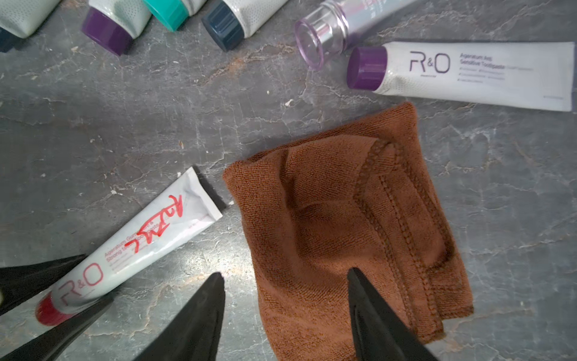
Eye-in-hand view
> Would turning the camera right reduce the error in centring the tube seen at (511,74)? Answer in JSON.
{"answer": "yes"}
> Imagine arms parked at each side of the frame. Which arm, right or left, would need to stretch less to reach the tube? Answer in JSON.
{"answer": "right"}
